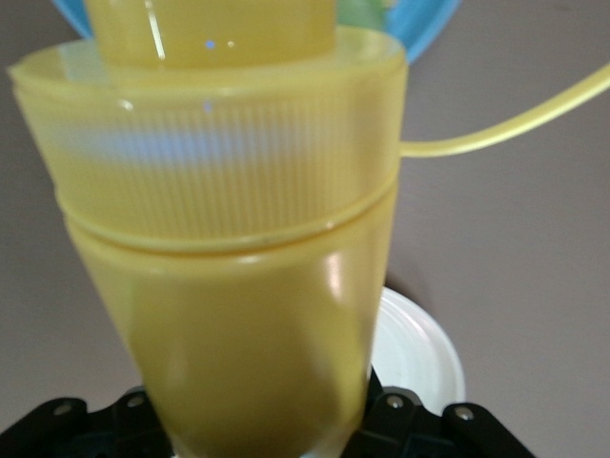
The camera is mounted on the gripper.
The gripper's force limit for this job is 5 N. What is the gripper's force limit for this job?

The gripper's force limit is 5 N.

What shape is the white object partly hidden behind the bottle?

It looks round.

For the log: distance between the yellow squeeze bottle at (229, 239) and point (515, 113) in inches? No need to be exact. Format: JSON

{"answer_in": 8}

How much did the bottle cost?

I can't tell what the bottle cost from this photo.

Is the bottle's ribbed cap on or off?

The ribbed cap is on the bottle.

